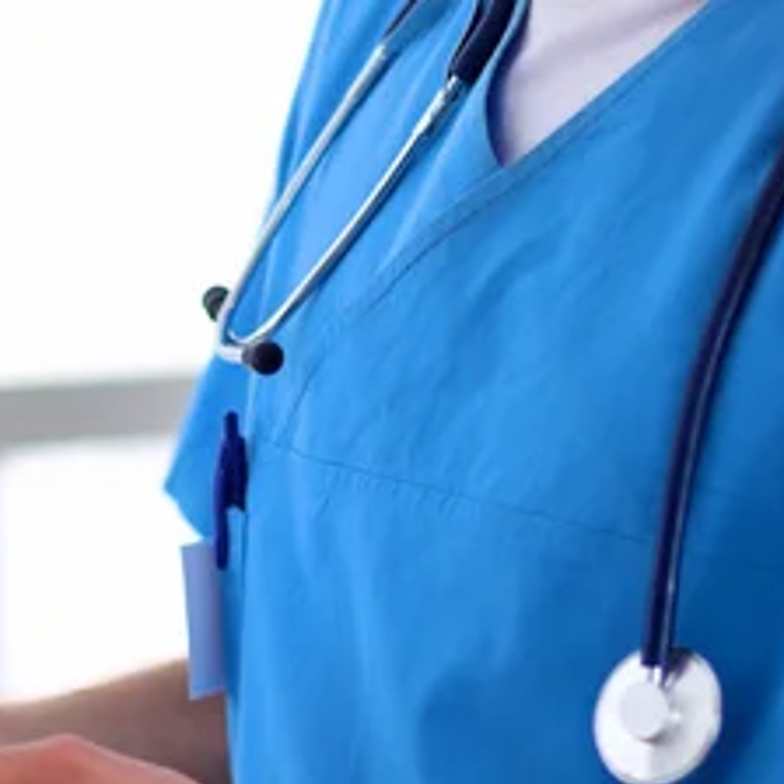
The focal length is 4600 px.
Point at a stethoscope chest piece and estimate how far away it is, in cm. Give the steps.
Location: (656, 719)
Edges: (614, 775), (705, 663)
Apparent span = sqrt((705 - 614)^2 + (775 - 663)^2) = 144 px
Physical span: about 4.5 cm
Distance = focal length * physical span / apparent span = 4600 * 4.5 / 144 = 143.8 cm
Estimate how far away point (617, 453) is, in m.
1.440
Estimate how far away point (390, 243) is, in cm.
155.8
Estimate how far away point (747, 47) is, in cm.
145.8
